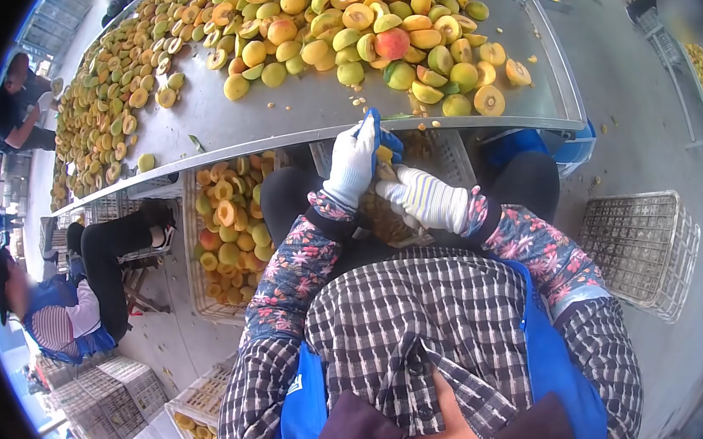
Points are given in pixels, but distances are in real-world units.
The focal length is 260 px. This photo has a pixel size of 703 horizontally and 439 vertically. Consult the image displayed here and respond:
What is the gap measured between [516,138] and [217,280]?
1.040 metres

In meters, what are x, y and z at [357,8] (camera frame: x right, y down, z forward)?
(0.003, -0.434, 0.406)

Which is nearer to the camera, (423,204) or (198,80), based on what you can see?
(423,204)

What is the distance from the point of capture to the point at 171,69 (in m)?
0.559

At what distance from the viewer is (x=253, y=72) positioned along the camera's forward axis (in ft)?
1.617

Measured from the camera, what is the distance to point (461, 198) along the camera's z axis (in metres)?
0.301

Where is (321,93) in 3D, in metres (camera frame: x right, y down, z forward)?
(-0.066, -0.261, 0.497)

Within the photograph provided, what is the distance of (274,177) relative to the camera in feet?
1.439

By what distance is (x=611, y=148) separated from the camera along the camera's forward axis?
0.729 m

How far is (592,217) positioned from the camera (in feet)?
2.327

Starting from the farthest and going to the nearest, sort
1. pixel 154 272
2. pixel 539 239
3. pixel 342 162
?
pixel 154 272 → pixel 342 162 → pixel 539 239

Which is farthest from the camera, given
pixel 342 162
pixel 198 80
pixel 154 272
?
pixel 154 272

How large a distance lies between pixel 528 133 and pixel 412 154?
0.393m

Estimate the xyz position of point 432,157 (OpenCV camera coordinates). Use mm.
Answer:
(276, -212, 848)

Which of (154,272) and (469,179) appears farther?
(154,272)

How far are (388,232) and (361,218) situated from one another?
43.6 centimetres

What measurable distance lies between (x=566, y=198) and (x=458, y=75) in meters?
0.802

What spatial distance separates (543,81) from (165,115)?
100.0cm

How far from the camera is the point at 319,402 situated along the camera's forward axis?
0.562 feet

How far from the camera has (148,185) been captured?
0.805m

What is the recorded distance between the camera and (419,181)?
0.318 m

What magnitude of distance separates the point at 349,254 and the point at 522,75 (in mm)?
521

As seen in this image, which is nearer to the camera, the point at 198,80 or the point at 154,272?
the point at 198,80
